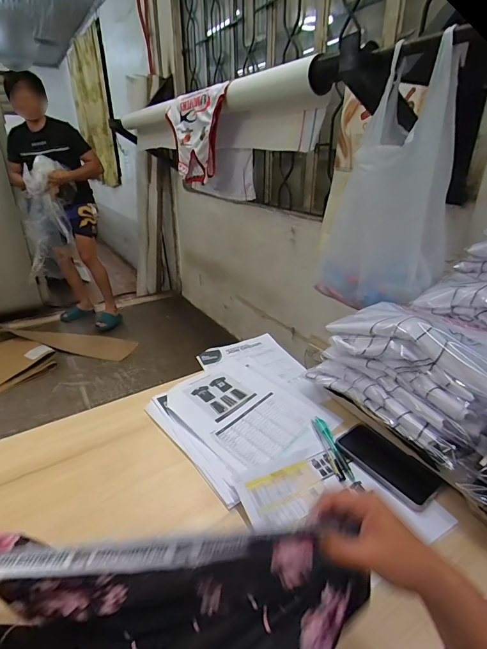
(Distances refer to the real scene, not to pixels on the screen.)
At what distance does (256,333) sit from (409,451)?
162.9 centimetres

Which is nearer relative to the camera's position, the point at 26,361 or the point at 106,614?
the point at 106,614

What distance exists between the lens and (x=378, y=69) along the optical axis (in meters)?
0.739

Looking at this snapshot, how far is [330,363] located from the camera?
724mm

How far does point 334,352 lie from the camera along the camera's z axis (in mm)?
735

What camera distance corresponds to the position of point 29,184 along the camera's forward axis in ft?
6.974

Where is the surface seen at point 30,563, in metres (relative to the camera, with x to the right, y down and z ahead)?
(-0.179, 0.201, 0.300)

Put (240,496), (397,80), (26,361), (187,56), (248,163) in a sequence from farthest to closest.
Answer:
(187,56) > (26,361) > (248,163) > (397,80) > (240,496)

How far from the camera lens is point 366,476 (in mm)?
591

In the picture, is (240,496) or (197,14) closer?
(240,496)

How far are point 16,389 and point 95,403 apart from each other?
0.447 metres

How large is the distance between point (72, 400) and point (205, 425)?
1.417 m

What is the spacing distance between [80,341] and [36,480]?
1.795 metres

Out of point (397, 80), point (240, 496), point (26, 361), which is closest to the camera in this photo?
point (240, 496)

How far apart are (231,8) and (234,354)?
2010 millimetres

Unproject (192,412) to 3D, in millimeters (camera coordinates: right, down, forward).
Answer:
(-100, 171, 695)

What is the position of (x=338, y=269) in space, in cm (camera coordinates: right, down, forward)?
(23.2, -13.4, 87.4)

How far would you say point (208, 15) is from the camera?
2.084 metres

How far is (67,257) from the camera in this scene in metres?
2.512

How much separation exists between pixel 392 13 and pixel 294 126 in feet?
1.819

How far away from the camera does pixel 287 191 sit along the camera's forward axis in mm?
1811

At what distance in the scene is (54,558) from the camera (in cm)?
30.3

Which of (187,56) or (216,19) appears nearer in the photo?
(216,19)
